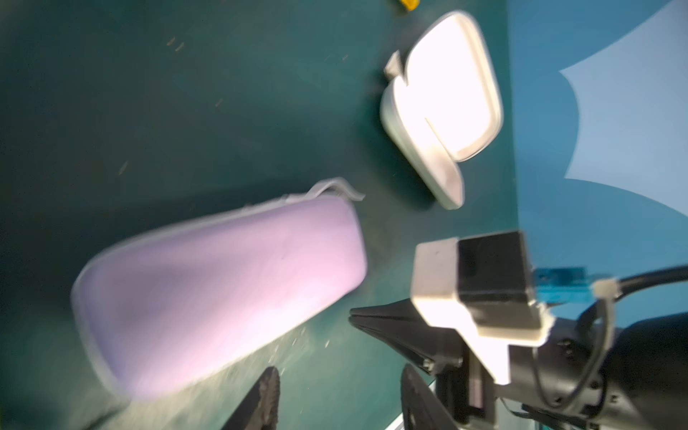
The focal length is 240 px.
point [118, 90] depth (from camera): 14 cm
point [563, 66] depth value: 48 cm
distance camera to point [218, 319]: 13 cm
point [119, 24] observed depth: 14 cm
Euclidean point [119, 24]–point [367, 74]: 20 cm
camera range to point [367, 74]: 26 cm
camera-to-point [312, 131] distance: 22 cm
